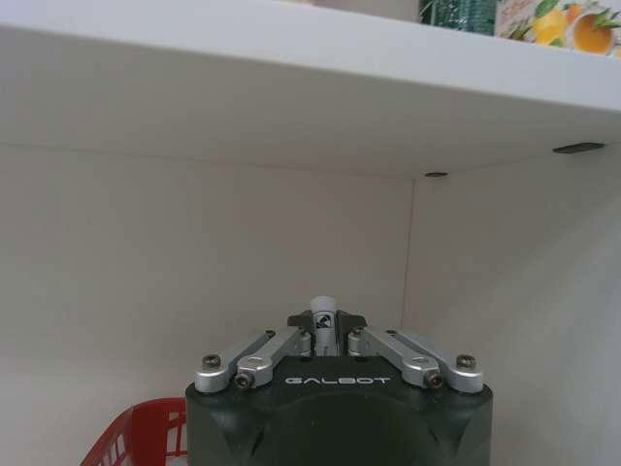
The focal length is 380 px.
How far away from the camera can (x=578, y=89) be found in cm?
12.2

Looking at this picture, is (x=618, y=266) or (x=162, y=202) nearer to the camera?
(x=618, y=266)

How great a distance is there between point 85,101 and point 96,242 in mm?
180

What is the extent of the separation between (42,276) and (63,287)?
0.018 m

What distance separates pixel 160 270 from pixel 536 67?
293 mm

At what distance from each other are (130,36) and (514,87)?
0.114 m

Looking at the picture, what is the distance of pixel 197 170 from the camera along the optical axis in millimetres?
320

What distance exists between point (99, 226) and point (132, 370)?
12.6 centimetres

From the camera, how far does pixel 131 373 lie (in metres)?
0.323

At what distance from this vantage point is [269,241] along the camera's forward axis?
1.105ft

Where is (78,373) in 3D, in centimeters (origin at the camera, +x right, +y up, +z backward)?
(-19.1, -11.6, -31.6)

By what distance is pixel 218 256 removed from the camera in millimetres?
330

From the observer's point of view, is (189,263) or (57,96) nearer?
(57,96)

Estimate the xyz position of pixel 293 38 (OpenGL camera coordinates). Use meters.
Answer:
(-0.003, 0.054, -0.104)

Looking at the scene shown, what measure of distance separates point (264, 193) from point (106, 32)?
23.7 cm

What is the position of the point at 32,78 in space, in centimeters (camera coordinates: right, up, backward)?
(-9.7, 5.6, -13.3)

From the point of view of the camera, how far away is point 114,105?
6.37 inches

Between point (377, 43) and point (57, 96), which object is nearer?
point (377, 43)

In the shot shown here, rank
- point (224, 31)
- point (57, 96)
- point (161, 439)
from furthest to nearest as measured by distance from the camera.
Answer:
point (161, 439), point (57, 96), point (224, 31)

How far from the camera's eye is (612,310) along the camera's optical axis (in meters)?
0.166

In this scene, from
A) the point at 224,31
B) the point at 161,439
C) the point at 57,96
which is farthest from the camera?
the point at 161,439

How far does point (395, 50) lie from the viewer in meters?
0.110

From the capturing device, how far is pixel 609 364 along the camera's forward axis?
16.5cm
